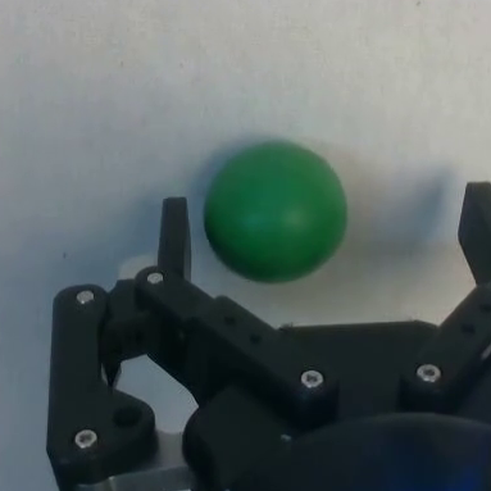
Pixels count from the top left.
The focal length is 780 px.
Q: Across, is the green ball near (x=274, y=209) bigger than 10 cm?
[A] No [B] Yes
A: A
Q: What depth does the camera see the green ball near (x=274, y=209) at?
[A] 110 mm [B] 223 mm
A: B
